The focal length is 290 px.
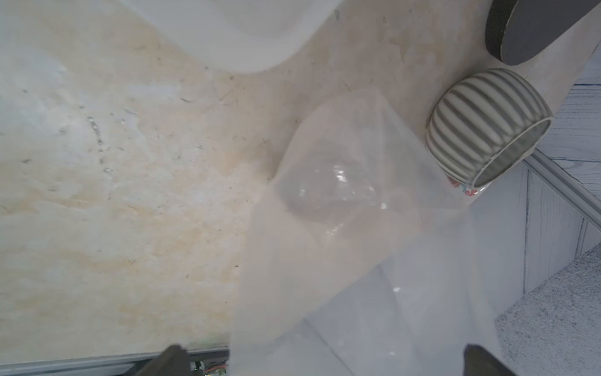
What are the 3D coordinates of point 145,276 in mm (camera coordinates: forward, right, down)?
(257, -133, 72)

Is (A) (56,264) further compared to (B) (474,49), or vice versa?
(B) (474,49)

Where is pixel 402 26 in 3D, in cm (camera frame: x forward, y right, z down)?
(19.0, 6.9, -10.1)

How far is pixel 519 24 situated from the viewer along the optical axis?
0.216 metres

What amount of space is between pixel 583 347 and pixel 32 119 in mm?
840

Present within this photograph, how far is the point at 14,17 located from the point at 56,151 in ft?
0.196

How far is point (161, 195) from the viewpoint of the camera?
7.91 inches

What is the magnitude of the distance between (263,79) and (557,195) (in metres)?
0.705

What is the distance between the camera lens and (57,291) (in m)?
0.221

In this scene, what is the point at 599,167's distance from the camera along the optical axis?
0.507 meters

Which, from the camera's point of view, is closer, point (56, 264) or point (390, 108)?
point (56, 264)

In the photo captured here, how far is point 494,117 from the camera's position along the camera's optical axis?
23.0cm

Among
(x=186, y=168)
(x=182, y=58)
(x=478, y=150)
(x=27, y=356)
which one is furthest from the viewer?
(x=27, y=356)

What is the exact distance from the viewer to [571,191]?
0.532 metres

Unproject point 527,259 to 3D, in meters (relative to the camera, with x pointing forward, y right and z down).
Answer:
(0.586, 0.487, 0.143)

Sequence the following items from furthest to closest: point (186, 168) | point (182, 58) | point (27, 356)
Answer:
point (27, 356)
point (186, 168)
point (182, 58)

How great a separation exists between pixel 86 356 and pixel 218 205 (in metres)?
0.227

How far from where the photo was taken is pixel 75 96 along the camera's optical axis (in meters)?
0.136

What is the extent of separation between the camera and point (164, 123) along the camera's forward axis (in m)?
0.164

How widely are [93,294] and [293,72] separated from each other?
0.229 meters

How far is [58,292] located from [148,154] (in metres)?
0.135

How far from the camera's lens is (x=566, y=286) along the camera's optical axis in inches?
22.24

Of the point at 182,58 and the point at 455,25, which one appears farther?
the point at 455,25
